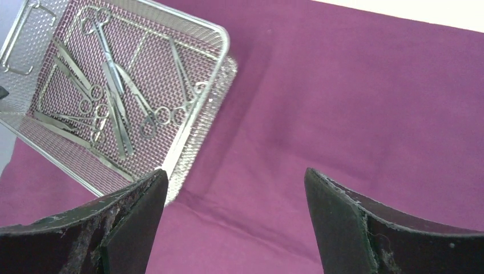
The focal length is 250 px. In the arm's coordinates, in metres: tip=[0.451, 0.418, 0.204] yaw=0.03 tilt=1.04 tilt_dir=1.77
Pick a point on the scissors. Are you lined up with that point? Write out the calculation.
Scissors: at (96, 23)
Going straight down, the gripper lands at: (274, 174)
Gap right in the image ~ -0.293 m
Gap up in the image ~ 0.251 m
Image right, in the arm's axes = (cos(yaw), sin(yaw)) = (cos(0.03), sin(0.03)) = (1.000, 0.030)
Image up, in the arm's axes = (-sin(yaw), cos(yaw)) = (-0.030, 1.000)
Move = gap right * image right + gap up * image up = -0.293 * (1.000, 0.030) + 0.251 * (-0.030, 1.000) = (-0.301, 0.242) m
Target = tip + move = (0.451, 0.418) + (-0.301, 0.242) = (0.150, 0.660) m
Distance to move = sqrt((-0.301)**2 + 0.242**2) = 0.386 m
Lined up (within 0.02 m)? 0.386 >= 0.02, so no
